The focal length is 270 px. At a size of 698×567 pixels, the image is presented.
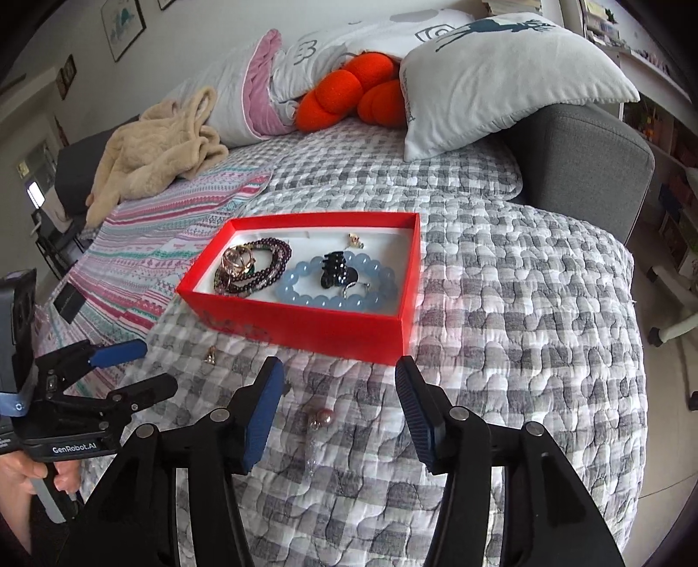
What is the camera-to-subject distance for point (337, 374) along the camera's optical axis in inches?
7.07

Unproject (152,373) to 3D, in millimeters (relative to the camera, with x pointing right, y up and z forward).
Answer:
(-185, -78, 208)

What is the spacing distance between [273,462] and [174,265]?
393mm

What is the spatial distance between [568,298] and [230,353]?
0.290 meters

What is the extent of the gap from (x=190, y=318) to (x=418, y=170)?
36.7 centimetres

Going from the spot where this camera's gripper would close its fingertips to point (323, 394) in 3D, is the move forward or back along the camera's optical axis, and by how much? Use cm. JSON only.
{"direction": "forward", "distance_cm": 4.2}

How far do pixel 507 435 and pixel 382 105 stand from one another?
0.625m

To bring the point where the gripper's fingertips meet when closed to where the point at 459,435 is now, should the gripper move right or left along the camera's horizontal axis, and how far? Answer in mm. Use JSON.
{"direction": "right", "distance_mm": 35}

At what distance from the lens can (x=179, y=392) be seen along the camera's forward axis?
0.189m

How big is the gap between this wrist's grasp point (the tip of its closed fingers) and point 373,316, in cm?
3.0

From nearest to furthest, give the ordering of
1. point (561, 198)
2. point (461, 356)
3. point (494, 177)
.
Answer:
1. point (461, 356)
2. point (561, 198)
3. point (494, 177)

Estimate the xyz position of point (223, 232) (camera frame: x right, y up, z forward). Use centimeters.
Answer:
(-11.4, 6.0, 23.6)

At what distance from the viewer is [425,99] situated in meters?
0.306

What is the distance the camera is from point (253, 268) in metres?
0.214

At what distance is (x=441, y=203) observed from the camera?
0.280m

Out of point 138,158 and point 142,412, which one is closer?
point 142,412

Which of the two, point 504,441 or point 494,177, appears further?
point 494,177

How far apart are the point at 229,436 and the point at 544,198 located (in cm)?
39.8

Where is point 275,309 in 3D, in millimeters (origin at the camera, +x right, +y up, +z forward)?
(-40, -9, 159)

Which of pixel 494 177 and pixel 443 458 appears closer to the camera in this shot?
pixel 443 458

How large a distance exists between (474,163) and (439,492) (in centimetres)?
42.3

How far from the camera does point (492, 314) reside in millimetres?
179

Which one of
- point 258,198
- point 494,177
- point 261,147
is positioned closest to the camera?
point 494,177

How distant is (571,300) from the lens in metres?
0.162

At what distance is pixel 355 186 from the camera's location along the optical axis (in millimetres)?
351

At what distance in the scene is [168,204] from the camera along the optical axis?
2.076 feet

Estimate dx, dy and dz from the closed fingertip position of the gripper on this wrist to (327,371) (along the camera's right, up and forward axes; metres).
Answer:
(-0.010, -0.017, 0.054)
